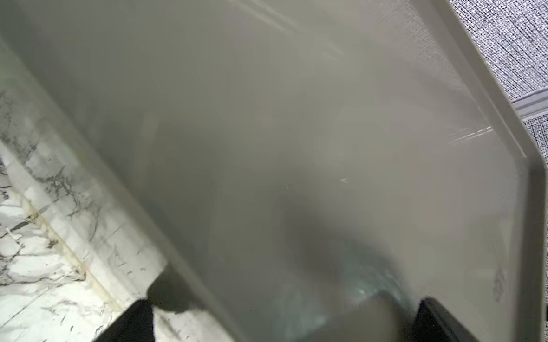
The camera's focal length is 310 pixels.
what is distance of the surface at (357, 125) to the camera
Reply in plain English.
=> Measured from the camera, the surface at (357, 125) is 0.113 meters away.
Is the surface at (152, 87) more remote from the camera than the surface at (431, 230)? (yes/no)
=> no
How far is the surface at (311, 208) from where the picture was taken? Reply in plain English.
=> The z-distance from the camera to the surface at (311, 208) is 0.097 meters.
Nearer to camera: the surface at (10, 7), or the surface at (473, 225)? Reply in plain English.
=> The nearer to the camera, of the surface at (10, 7) and the surface at (473, 225), is the surface at (10, 7).
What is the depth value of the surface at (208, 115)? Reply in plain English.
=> From where the picture was taken, the surface at (208, 115) is about 0.081 meters away.
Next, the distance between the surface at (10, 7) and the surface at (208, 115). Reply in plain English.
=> The estimated distance from the surface at (208, 115) to the surface at (10, 7) is 0.045 meters.
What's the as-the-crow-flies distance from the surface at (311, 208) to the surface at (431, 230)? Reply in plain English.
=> In the real scene, the surface at (311, 208) and the surface at (431, 230) are separated by 0.060 meters, point to point.
